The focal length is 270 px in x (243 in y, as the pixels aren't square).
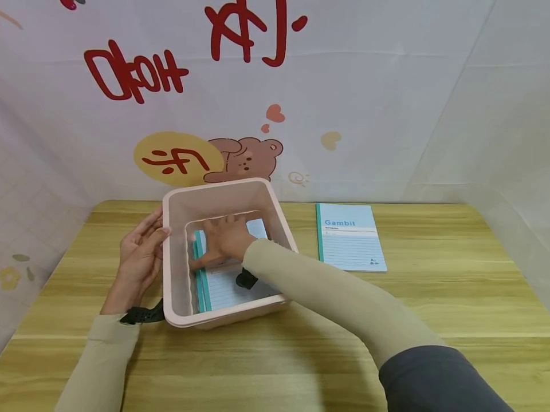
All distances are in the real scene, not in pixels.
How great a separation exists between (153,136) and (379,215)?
0.559 metres

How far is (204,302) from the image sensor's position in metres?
0.502

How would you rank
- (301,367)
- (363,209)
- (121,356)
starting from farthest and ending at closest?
(363,209) > (301,367) > (121,356)

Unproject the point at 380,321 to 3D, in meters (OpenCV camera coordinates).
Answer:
(0.113, 0.137, 0.285)

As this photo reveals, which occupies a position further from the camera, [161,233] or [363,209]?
[363,209]

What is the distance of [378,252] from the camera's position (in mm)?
611

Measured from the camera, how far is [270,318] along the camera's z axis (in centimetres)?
50.6

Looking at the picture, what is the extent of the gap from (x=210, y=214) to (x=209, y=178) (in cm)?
10.8

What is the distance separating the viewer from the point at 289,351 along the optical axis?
18.39 inches

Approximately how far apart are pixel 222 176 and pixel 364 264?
39.3cm

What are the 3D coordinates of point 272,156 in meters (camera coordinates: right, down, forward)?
(-0.006, -0.124, 0.606)

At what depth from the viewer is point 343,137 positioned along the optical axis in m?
0.558

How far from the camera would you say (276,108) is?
50.3 cm

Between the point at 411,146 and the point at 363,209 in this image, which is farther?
the point at 363,209

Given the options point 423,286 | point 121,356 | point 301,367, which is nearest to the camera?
point 121,356

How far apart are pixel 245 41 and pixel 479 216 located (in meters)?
0.733

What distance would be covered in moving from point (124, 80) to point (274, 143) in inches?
11.35

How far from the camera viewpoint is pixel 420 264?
60.2 centimetres

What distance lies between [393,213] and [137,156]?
2.049ft

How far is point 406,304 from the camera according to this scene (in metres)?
0.527

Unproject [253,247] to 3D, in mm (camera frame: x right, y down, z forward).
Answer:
(-32, 69, 408)

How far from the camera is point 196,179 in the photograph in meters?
0.633
